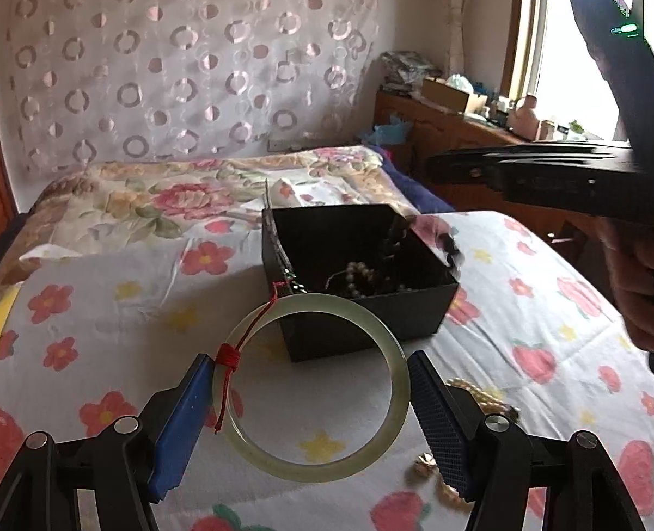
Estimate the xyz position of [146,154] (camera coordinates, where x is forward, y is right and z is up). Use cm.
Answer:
(172.3, -107.8, 67.7)

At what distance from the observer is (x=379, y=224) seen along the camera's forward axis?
12.89 inches

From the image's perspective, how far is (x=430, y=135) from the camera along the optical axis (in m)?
1.77

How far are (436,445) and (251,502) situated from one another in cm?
12.6

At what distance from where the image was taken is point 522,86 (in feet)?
5.16

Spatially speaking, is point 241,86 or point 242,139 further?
point 242,139

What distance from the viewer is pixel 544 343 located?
0.27 m

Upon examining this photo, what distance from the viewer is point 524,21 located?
4.334ft

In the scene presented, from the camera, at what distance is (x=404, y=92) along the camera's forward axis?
1.95 m

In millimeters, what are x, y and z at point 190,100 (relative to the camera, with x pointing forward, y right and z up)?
(1663, -784, 965)

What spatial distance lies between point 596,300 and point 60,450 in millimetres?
514

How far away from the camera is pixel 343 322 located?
22.0 cm

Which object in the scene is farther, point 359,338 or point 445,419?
point 359,338

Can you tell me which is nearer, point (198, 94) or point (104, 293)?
point (104, 293)

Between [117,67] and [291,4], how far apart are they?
1056mm

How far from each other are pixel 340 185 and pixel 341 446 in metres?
1.07

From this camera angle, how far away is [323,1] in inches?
61.66
